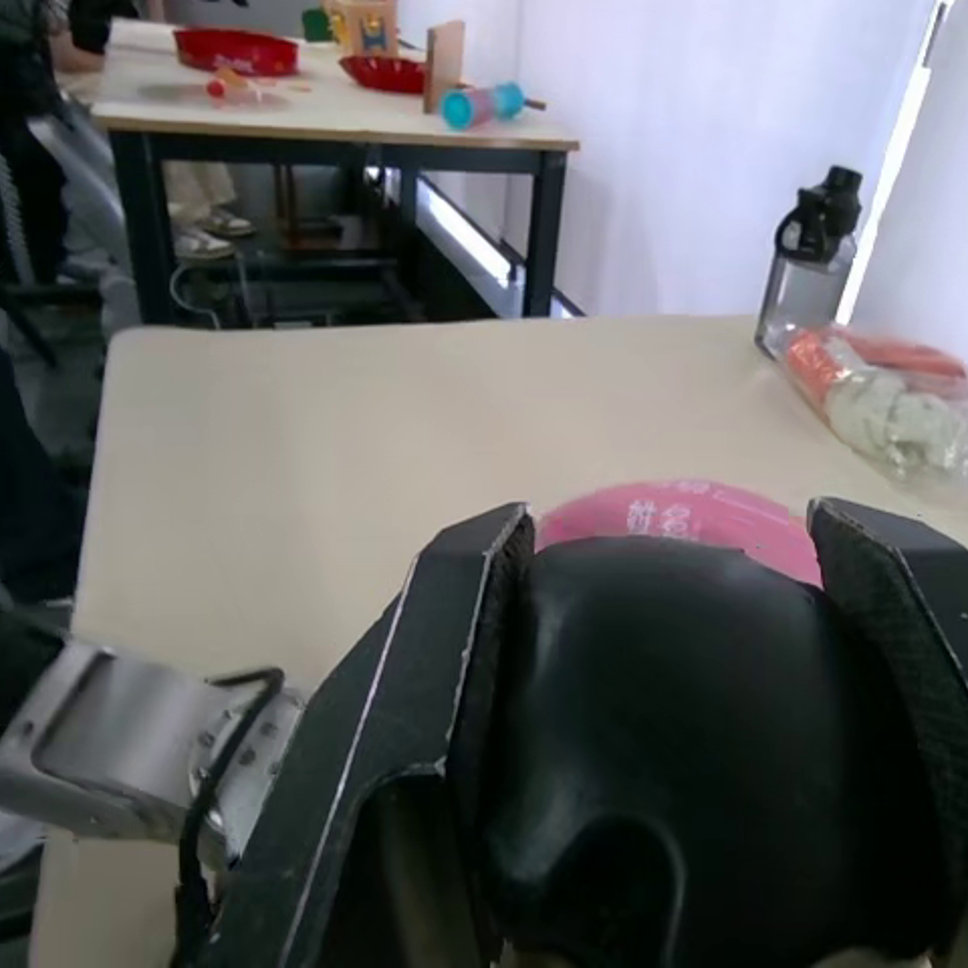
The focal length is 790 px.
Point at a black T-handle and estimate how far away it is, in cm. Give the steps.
Position in the image: (698, 747)
Endpoints: (497, 753), (916, 753)
Span in the image = 916 - 497 = 419 px
Actual span ≈ 3.6 cm
Depth = focal length · actual span / span in the image = 790 · 3.6 / 419 = 6.8 cm
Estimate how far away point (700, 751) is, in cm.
6.3
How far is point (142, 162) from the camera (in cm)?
125.7
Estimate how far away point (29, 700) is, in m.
0.27
